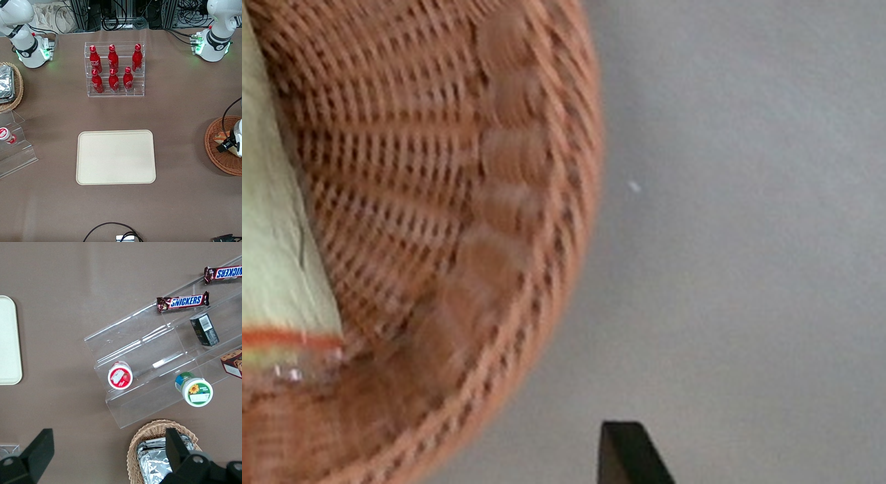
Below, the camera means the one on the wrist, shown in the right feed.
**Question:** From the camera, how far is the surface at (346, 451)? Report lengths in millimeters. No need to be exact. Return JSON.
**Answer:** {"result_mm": 302}

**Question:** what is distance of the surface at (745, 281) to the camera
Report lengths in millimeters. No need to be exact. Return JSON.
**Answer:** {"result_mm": 345}

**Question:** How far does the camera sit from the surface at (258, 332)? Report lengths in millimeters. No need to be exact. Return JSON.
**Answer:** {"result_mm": 226}

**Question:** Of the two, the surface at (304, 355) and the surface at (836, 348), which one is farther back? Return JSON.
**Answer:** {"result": "surface at (836, 348)"}

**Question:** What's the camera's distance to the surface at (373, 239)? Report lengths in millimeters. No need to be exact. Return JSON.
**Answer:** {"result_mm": 317}

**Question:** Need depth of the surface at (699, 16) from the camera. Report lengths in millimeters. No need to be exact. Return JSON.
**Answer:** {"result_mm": 315}

